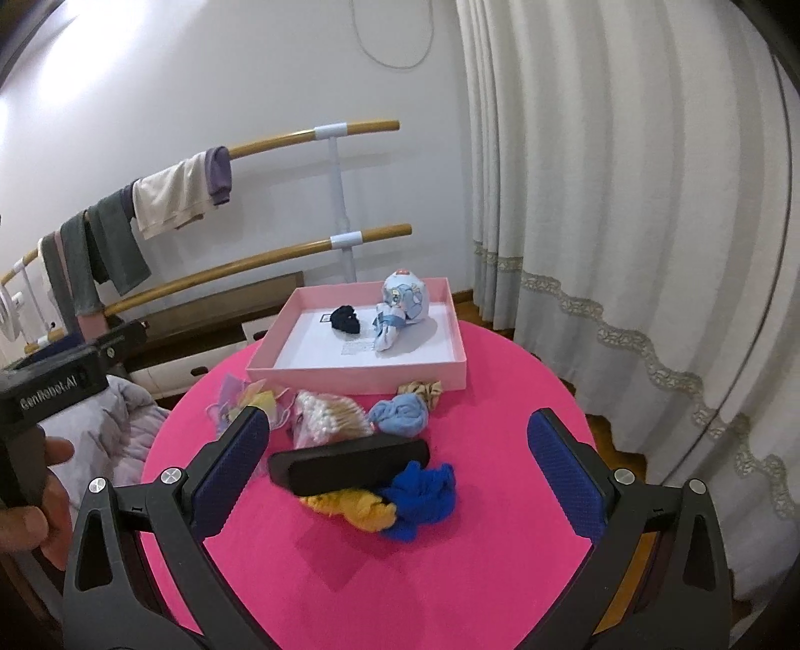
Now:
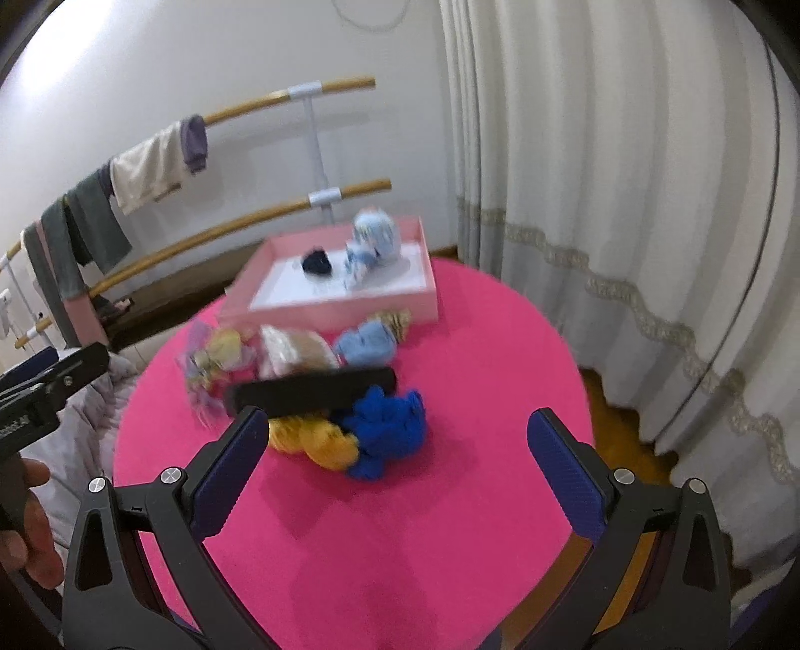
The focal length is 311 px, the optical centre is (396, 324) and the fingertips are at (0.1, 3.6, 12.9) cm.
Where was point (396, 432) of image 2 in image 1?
[431, 502]
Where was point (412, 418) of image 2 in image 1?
[445, 489]
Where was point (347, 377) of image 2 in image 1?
[386, 451]
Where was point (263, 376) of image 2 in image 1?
[300, 441]
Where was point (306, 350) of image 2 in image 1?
[343, 418]
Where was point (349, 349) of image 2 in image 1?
[383, 418]
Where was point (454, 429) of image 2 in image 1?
[481, 496]
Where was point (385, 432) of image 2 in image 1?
[421, 502]
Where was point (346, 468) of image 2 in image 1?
[381, 530]
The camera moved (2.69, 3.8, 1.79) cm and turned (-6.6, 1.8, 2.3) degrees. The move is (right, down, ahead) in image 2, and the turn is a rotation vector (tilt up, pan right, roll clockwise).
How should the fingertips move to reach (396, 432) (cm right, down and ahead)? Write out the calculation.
In image 1: (431, 502)
Lens distortion: too large to triangulate
Depth by eye ≈ 22.3 cm
Right of the camera ≈ 0.0 cm
Down from the camera ≈ 8.1 cm
Offset = (right, down, depth) - fingertips = (0.0, 8.1, 22.3) - (0.1, 3.6, 12.9) = (-0.1, 4.5, 9.4) cm
Would the fingertips close on that exact spot? no
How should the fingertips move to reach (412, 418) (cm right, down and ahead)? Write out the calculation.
In image 1: (445, 489)
Lens distortion: too large to triangulate
Depth by eye ≈ 23.4 cm
Right of the camera ≈ 1.2 cm
Down from the camera ≈ 7.4 cm
Offset = (right, down, depth) - fingertips = (1.2, 7.4, 23.4) - (0.1, 3.6, 12.9) = (1.1, 3.8, 10.5) cm
Would the fingertips close on that exact spot? no
